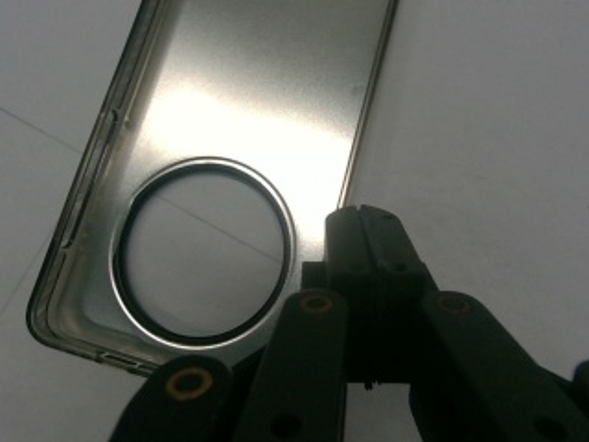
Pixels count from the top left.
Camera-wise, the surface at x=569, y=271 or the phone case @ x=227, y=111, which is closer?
The surface at x=569, y=271.
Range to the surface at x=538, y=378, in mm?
About 51 millimeters.
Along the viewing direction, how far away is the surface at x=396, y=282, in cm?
About 7.4 centimeters.
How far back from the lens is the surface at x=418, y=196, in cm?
About 11.7 centimeters.
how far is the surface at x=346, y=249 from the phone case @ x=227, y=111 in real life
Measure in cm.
About 7.1 centimeters.
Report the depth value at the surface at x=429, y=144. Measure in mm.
About 119 millimeters.
